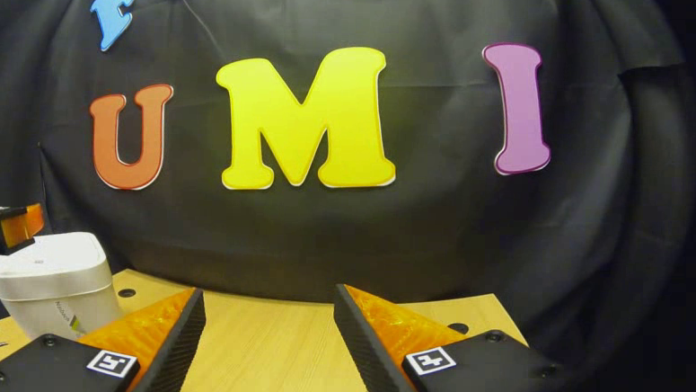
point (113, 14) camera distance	48.1 cm
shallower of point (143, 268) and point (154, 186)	Point (154, 186)
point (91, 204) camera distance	60.5 cm
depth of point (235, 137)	55.5 cm
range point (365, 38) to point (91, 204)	91.6 cm
